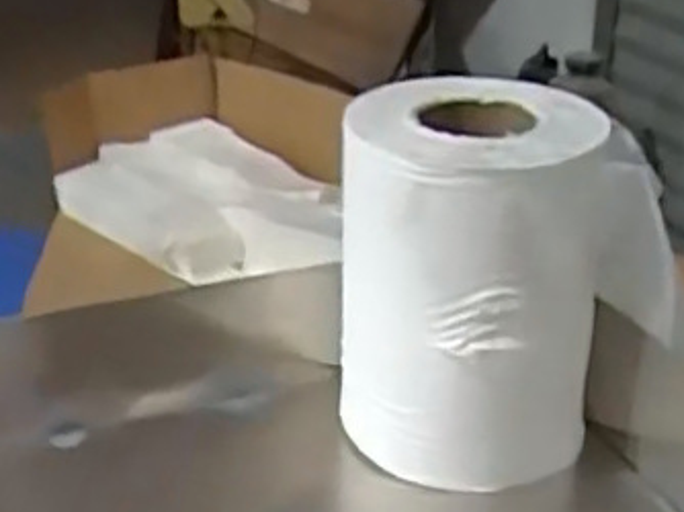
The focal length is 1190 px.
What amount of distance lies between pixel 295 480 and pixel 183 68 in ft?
6.155

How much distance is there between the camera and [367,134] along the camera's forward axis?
0.714m

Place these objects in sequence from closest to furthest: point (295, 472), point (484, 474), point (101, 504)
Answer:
point (484, 474), point (295, 472), point (101, 504)

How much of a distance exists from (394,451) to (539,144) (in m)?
0.228

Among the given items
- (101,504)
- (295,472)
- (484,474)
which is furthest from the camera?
(101,504)

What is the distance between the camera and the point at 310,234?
201.4 cm

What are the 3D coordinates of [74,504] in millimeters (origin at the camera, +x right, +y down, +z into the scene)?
(-221, 205, 982)

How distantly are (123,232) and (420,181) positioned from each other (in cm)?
152.1

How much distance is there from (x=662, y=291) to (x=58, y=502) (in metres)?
0.522

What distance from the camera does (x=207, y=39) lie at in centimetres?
260.0

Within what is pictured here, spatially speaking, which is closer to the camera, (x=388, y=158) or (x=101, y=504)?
(x=388, y=158)

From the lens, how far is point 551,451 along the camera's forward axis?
78.2 centimetres

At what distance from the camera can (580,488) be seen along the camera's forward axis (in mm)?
795

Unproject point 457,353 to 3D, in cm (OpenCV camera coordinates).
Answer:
(7.2, 6.1, 73.9)

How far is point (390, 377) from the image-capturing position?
2.498 ft

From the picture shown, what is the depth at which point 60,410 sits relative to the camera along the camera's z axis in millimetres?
843

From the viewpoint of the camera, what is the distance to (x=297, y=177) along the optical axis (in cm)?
230.9

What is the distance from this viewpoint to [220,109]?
2576 mm

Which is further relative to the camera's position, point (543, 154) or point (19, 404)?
point (19, 404)

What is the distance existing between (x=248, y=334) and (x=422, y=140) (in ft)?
0.882

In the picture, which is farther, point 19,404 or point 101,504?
point 101,504

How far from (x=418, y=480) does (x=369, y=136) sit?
0.241 meters

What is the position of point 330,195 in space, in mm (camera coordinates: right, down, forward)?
(-21, -112, 2223)
